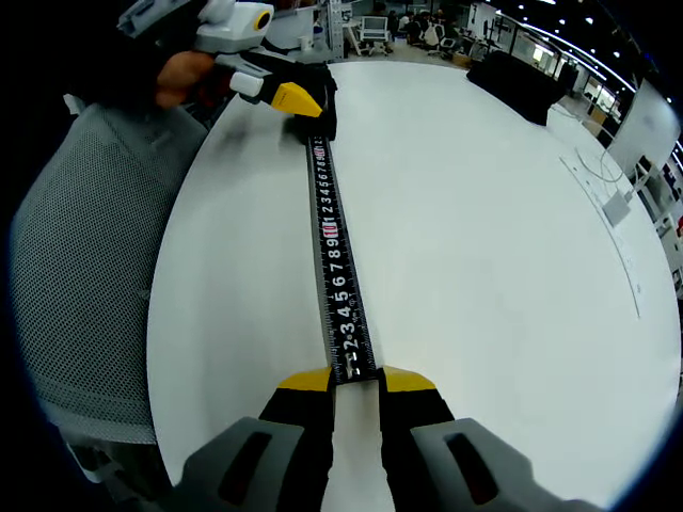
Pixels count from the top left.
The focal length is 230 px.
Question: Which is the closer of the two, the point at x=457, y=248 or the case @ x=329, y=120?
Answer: The point at x=457, y=248

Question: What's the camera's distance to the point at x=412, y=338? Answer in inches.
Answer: 5.2 in

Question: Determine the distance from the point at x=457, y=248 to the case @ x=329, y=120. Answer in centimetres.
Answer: 17.6 cm

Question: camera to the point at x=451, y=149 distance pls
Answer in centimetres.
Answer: 21.8 cm

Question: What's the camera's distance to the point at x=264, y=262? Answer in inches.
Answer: 6.4 in

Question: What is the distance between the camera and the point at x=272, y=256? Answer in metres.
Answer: 0.164 m

